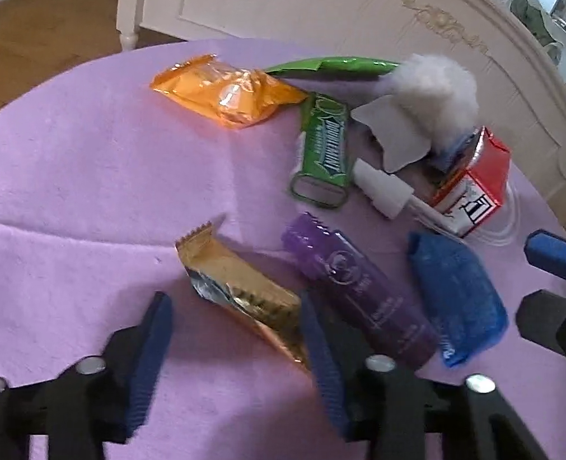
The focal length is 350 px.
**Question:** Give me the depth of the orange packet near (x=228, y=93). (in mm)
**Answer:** 176 mm

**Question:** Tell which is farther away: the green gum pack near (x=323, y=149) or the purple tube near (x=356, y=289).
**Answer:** the green gum pack

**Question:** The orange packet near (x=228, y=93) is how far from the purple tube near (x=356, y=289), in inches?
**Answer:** 4.8 in

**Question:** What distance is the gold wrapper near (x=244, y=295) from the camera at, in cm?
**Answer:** 12.5 cm

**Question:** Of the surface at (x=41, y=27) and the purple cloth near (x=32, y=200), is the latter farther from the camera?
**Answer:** no

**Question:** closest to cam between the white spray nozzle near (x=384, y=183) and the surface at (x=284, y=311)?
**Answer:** the surface at (x=284, y=311)

